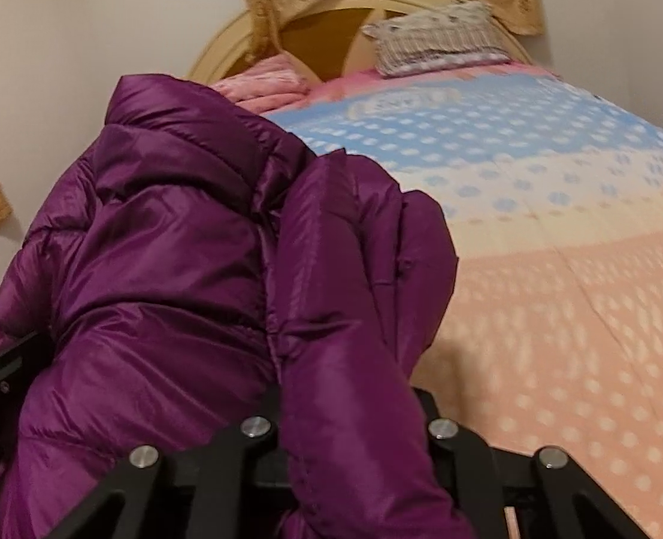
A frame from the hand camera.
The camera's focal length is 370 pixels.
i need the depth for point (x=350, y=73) 156.1 centimetres
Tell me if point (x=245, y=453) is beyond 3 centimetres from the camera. yes
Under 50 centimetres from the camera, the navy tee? can't see any navy tee
